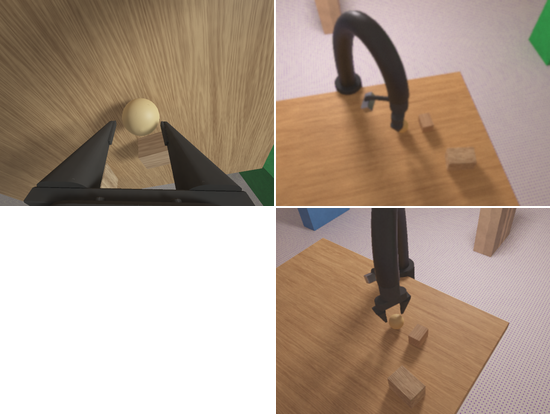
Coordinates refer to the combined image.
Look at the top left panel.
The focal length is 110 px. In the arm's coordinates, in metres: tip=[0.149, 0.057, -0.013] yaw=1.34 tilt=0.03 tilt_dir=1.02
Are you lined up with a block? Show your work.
Block: pixel (153, 151)
Spot straight below the gripper: (137, 103)
Offset right in the image ~ 0.021 m
Offset up in the image ~ -0.061 m
Image right, in the arm's axes = (cos(yaw), sin(yaw)) = (cos(1.34), sin(1.34)) = (0.229, 0.973)
Image up, in the arm's axes = (-sin(yaw), cos(yaw)) = (-0.973, 0.229)
Move = offset right * image right + offset up * image up = 0.021 * (0.229, 0.973) + (-0.061) * (-0.973, 0.229) = (0.064, 0.006) m
Target = tip + move = (0.149, 0.057) + (0.064, 0.006) = (0.213, 0.063) m
Length of the move = sqrt(0.064**2 + 0.006**2) = 0.064 m
Lined up (within 0.02 m)? 0.064 >= 0.02, so no
